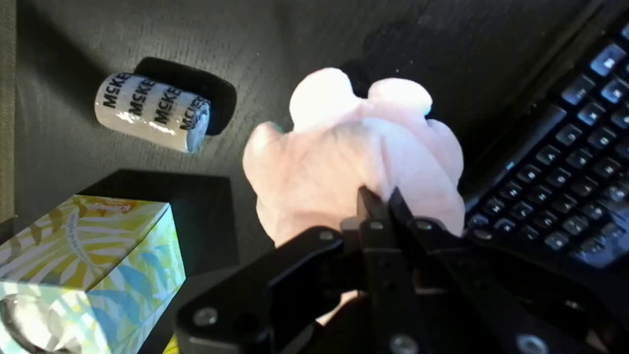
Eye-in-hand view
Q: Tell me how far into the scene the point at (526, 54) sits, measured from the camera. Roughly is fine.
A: 28 centimetres
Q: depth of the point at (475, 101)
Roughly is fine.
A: 30 centimetres
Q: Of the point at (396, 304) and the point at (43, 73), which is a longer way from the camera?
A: the point at (43, 73)
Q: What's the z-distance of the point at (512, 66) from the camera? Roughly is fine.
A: 28 centimetres
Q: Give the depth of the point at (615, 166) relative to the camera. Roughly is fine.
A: 27 centimetres
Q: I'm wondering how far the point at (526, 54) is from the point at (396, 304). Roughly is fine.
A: 27 centimetres
